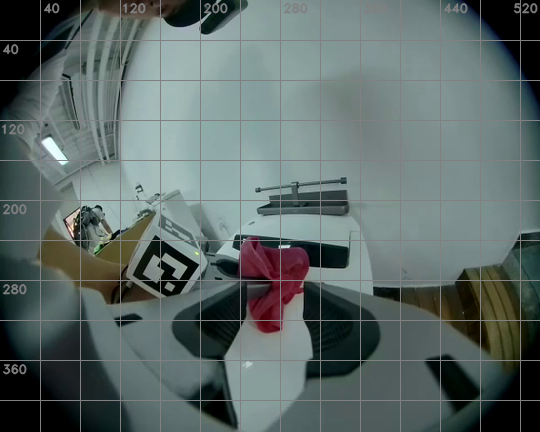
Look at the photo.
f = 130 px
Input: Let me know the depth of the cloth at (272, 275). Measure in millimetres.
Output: About 196 mm
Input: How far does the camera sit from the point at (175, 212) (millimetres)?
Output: About 644 mm
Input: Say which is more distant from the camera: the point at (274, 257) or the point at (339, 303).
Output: The point at (274, 257)
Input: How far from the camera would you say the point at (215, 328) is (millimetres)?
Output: About 63 mm
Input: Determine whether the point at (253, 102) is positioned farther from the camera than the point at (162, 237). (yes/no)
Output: Yes
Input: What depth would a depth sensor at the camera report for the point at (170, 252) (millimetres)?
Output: About 105 mm
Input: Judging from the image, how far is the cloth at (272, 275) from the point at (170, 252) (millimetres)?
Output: About 147 mm
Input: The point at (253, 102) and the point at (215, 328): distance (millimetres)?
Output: About 561 mm
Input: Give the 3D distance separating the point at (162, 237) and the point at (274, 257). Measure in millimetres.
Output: About 165 mm
